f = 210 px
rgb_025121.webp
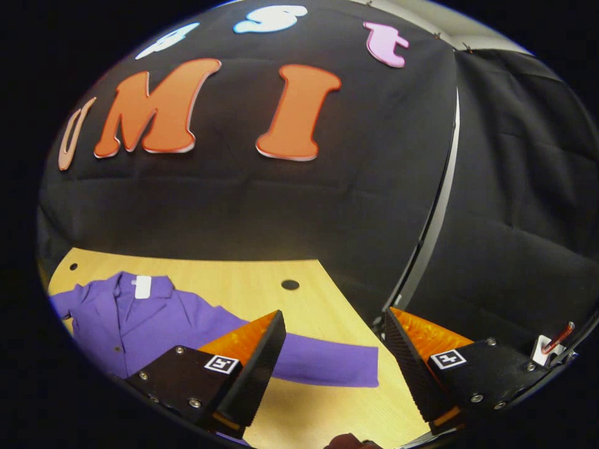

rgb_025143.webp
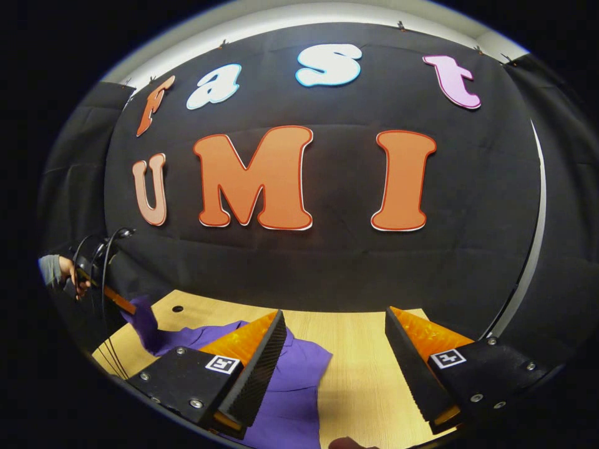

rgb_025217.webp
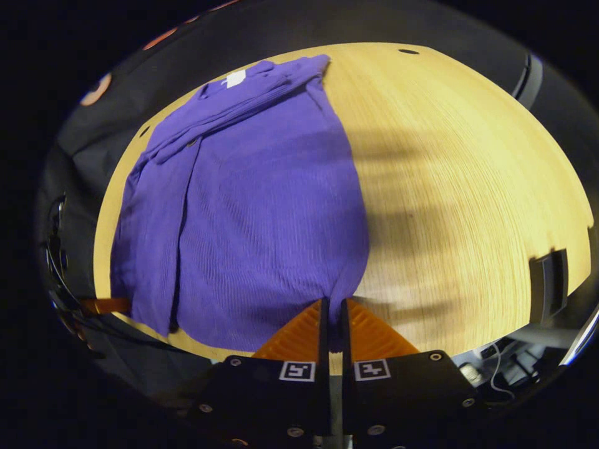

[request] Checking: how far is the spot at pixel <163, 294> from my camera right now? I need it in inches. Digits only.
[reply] 6.7
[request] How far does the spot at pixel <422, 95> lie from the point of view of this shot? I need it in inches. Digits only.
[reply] 6.9
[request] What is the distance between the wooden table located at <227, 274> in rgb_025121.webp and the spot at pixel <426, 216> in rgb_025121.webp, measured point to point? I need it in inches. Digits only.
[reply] 24.0
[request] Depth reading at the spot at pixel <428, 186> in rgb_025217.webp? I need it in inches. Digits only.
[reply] 5.5
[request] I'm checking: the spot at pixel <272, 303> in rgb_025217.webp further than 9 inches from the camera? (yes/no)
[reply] no
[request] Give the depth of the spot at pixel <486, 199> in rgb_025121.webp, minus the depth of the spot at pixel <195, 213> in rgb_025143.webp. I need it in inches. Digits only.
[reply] -8.4
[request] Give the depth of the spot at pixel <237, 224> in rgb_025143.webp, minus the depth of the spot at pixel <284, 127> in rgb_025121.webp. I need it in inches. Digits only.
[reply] 7.2
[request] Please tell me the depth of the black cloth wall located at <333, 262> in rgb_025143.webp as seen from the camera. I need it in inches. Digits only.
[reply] 22.3
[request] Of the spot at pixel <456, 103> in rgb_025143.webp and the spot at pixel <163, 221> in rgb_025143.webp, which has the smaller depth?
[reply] spot at pixel <456, 103> in rgb_025143.webp
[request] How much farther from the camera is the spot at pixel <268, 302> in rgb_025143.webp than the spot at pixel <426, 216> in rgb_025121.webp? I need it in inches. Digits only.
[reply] 5.3
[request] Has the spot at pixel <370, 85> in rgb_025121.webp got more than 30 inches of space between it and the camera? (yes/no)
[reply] no
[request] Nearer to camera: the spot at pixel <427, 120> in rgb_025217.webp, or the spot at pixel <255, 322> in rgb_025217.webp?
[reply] spot at pixel <255, 322> in rgb_025217.webp
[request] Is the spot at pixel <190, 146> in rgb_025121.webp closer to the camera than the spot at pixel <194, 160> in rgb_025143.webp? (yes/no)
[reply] yes
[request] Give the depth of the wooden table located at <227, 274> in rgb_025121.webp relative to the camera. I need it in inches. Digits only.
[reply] 15.2
